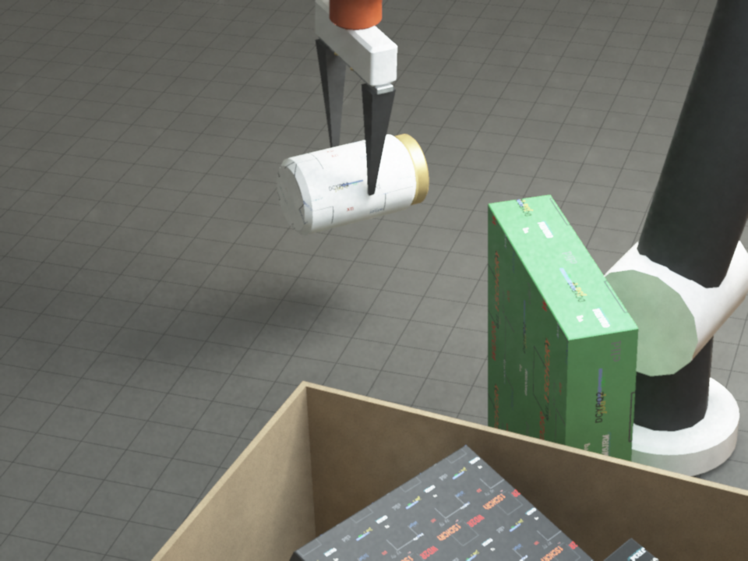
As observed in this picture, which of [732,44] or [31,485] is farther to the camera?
[31,485]

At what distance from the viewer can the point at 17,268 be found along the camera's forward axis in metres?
2.003

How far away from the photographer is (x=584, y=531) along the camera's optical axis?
1364 millimetres

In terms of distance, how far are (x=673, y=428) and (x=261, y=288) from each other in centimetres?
51.4

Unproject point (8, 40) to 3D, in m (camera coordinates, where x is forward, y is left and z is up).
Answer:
(2.527, 0.514, 0.337)

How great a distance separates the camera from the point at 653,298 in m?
1.560

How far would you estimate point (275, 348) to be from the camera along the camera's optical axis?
6.073ft

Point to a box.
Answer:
[555,335]

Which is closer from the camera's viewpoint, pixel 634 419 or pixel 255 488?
pixel 255 488

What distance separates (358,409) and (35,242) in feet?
2.502

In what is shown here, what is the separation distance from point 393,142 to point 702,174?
37.8 cm

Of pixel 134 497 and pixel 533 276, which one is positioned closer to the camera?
pixel 533 276

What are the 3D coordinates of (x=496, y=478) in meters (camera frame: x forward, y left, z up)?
(1.321, -0.090, -0.146)

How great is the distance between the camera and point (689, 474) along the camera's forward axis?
1644 millimetres

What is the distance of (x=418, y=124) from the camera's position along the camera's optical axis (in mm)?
2268

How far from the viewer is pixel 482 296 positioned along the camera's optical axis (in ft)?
6.307

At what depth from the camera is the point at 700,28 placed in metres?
2.485

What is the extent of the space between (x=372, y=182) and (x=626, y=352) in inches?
17.89
